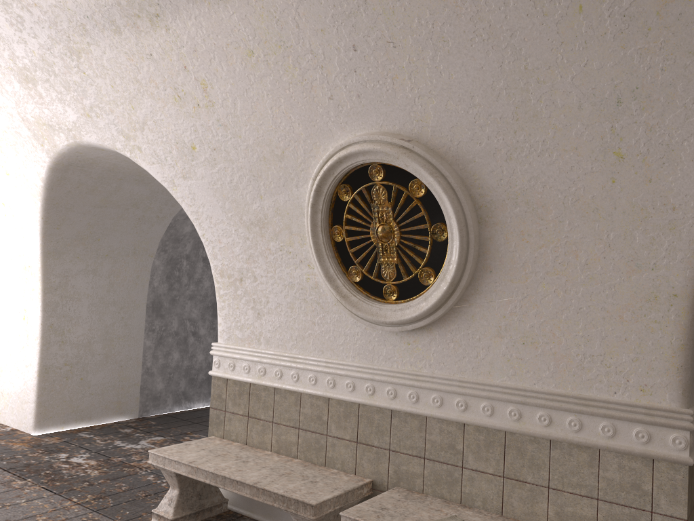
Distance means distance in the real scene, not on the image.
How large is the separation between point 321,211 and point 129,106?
1.85 m

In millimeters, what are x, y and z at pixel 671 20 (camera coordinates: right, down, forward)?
(1357, -1003, 2515)

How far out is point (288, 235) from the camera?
4249mm

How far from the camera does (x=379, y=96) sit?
3.43 m

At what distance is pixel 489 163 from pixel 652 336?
1196mm

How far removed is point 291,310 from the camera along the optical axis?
434 cm

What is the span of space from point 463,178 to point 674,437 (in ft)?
5.49

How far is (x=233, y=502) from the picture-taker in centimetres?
456

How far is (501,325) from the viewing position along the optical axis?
135 inches

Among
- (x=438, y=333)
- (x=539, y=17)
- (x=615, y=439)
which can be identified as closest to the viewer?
(x=539, y=17)

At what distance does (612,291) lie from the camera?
3.05m

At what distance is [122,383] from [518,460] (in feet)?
17.4

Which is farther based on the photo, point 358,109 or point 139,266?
point 139,266

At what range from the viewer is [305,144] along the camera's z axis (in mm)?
3885

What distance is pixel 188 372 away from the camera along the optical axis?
26.2 feet

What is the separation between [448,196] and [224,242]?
2.01 m

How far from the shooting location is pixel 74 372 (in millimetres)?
6698

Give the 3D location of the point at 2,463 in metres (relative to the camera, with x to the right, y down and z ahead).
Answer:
(-3.07, 1.81, 5.35)

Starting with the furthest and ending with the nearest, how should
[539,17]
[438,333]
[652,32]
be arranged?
1. [438,333]
2. [539,17]
3. [652,32]

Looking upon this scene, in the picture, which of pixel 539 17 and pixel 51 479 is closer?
pixel 539 17

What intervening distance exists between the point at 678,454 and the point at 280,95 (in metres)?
2.96

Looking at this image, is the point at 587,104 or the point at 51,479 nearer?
the point at 587,104

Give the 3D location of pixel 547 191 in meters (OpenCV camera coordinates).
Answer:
(1.04, -0.36, 3.13)
